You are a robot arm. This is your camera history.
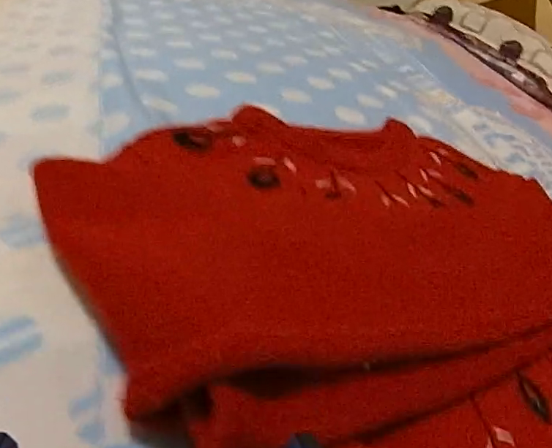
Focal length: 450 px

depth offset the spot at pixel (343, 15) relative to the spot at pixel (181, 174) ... 57.9 centimeters
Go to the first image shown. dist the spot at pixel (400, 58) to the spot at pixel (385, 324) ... 56.8 centimeters
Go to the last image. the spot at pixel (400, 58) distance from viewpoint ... 62.3 centimeters
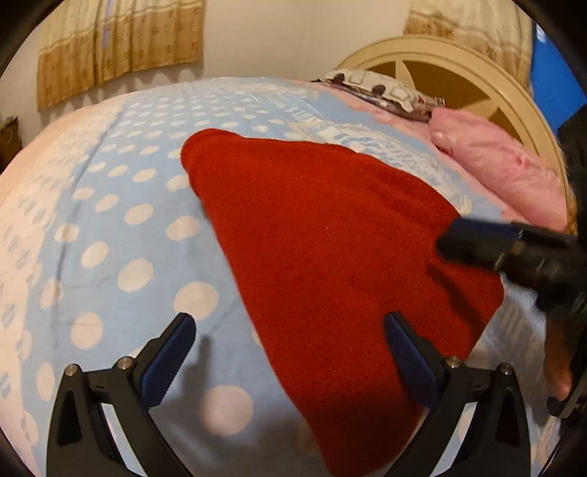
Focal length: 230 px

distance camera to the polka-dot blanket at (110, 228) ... 13.8 centimeters
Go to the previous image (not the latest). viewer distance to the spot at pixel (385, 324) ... 15.7 centimeters
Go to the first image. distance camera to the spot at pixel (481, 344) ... 16.9 centimeters
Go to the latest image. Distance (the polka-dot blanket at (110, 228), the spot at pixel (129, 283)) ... 6.3 centimeters
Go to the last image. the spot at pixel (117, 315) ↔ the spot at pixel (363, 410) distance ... 13.8 centimeters
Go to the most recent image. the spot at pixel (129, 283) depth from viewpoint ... 11.4 centimeters
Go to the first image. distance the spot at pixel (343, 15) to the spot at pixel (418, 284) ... 75.6 centimeters
